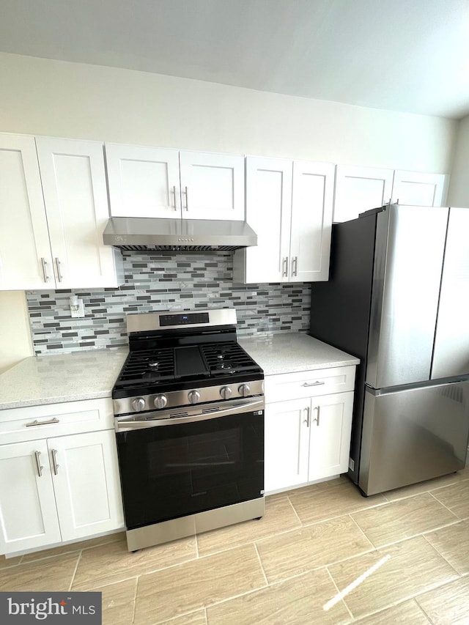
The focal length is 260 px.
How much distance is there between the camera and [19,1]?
120 centimetres

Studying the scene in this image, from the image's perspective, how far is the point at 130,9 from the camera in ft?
4.09

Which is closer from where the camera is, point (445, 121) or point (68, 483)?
point (68, 483)

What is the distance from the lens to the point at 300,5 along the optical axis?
1239mm

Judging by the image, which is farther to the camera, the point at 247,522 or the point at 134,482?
the point at 247,522

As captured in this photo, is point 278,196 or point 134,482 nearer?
point 134,482

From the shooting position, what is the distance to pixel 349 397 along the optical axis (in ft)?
5.86

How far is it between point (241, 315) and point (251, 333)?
19 cm

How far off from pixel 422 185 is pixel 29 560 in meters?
3.60

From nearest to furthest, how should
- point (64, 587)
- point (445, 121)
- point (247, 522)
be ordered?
point (64, 587), point (247, 522), point (445, 121)

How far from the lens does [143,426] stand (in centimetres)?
135

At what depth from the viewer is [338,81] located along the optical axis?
179cm

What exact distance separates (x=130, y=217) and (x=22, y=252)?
2.11 feet

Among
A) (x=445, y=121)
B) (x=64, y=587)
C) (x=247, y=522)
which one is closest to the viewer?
(x=64, y=587)

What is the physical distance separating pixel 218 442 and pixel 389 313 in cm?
125

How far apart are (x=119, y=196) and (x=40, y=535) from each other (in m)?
1.90

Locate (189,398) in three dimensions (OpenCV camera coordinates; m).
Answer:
(-0.24, 0.46, 1.39)

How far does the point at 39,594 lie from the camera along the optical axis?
125 cm

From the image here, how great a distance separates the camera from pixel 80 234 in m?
1.55

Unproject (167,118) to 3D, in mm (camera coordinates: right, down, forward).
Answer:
(-455, -1319, 1775)

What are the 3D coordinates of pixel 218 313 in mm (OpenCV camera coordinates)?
(-121, 11, 2012)

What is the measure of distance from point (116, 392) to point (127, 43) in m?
1.91

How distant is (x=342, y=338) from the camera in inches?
75.2
